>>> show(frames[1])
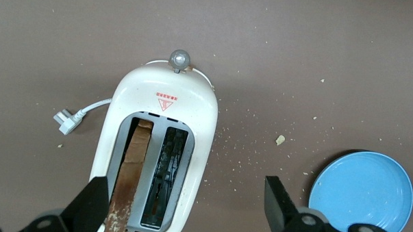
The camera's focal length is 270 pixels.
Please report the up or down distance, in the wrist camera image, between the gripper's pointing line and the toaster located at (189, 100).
0.029 m up
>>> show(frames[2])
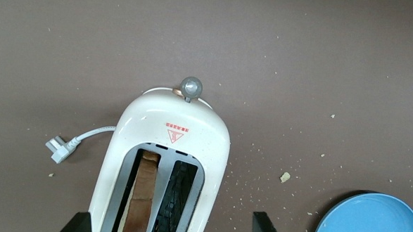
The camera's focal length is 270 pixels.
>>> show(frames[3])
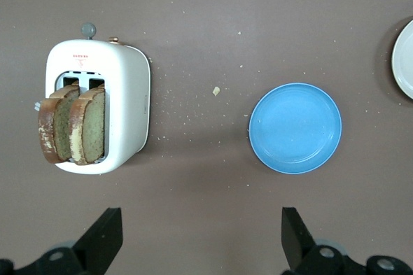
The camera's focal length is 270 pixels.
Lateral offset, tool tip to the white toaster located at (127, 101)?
0.144 m to the left
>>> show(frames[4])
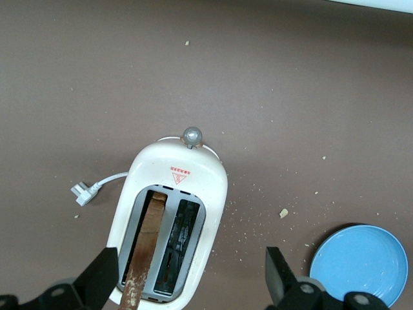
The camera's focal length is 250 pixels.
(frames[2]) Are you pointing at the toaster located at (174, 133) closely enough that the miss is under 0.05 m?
yes
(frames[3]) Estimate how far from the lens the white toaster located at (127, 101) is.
0.450 m
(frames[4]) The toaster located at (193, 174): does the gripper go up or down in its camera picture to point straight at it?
up
